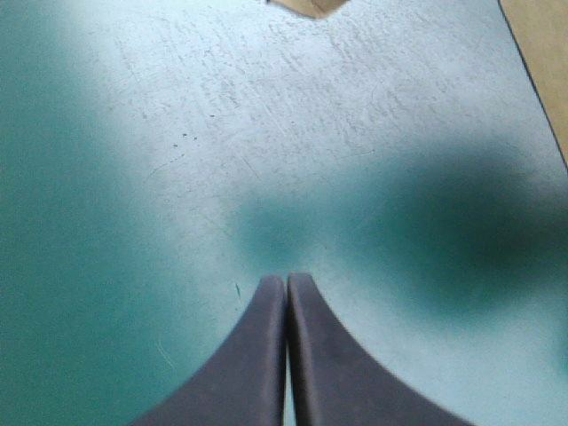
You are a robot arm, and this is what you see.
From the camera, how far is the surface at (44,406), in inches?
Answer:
9.2 inches
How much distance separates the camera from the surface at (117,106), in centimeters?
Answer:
36.4 centimeters
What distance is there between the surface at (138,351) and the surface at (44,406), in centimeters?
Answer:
5.3 centimeters
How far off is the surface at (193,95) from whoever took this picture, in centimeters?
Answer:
36.5 centimeters
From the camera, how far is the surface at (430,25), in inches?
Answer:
15.5 inches
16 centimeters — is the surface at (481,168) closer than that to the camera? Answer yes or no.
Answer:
no
